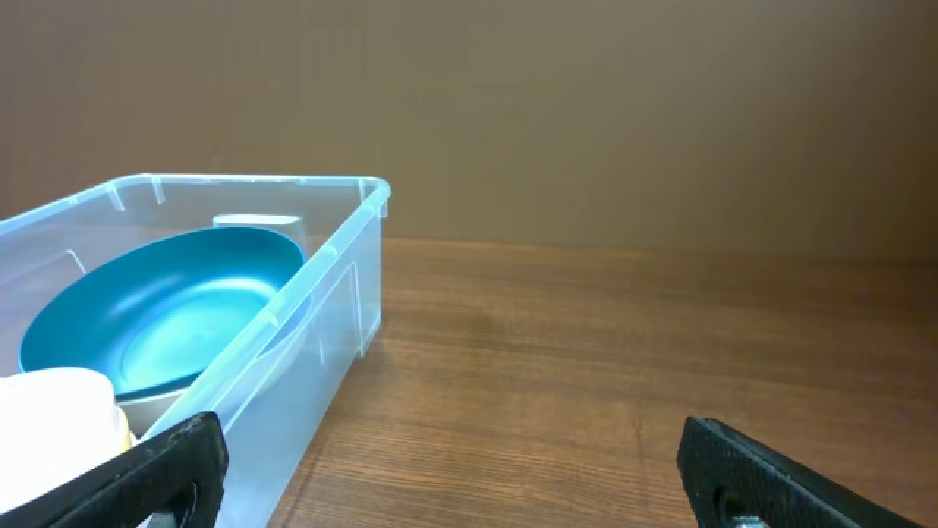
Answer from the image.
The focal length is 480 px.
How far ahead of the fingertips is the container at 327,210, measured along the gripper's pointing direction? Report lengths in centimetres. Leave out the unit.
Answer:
33.8
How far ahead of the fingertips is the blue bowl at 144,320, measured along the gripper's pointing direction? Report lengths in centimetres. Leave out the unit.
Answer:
27.6
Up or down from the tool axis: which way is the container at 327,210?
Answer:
down
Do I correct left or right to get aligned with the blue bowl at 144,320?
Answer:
left
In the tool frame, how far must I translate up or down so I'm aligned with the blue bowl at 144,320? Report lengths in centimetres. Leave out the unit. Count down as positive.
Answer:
14.3
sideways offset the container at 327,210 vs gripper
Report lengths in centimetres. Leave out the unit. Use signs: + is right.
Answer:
-12.6
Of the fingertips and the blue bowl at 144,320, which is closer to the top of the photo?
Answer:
the blue bowl at 144,320
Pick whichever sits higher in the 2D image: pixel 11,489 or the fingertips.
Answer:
the fingertips
